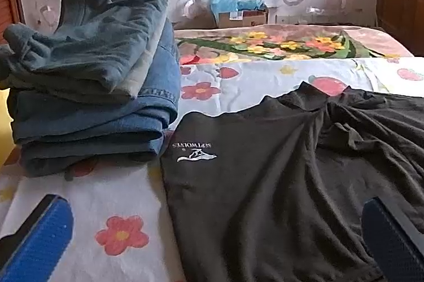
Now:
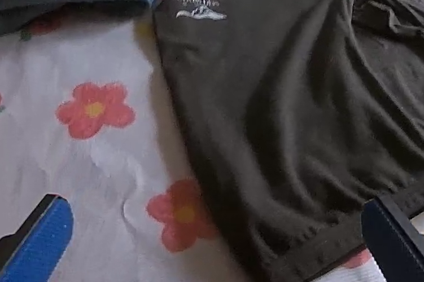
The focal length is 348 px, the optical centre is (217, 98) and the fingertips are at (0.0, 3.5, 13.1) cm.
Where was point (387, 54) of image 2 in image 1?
[344, 171]
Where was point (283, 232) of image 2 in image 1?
out of view
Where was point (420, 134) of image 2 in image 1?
[352, 239]
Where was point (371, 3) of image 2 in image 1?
[337, 124]
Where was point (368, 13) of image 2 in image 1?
[334, 135]
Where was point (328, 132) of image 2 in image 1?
[282, 244]
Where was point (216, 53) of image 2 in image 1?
[207, 188]
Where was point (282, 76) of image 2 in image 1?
[251, 205]
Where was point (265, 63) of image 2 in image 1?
[243, 193]
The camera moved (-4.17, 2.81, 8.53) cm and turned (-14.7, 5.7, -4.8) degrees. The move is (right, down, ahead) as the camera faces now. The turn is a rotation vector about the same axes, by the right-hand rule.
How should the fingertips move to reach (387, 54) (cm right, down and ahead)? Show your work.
Match in image 1: (344, 171)
Lens distortion: too large to triangulate
Depth ~ 22.9 cm
Right of the camera ~ 12.3 cm
Down from the camera ~ -3.2 cm
From the fingertips = (right, down, depth) - fingertips = (12.3, -3.2, 22.9) - (0.0, 3.5, 13.1) = (12.3, -6.7, 9.8) cm
Is that point where the fingertips would close? no
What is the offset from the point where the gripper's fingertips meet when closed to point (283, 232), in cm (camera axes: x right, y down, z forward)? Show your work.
Match in image 1: out of view, so can't triangulate
Depth ~ 12.2 cm
Right of the camera ~ 2.5 cm
Down from the camera ~ 5.0 cm
From the fingertips = (right, down, depth) - fingertips = (2.5, 5.0, 12.2) - (0.0, 3.5, 13.1) = (2.5, 1.5, -0.9) cm
Is that point where the fingertips would close? maybe
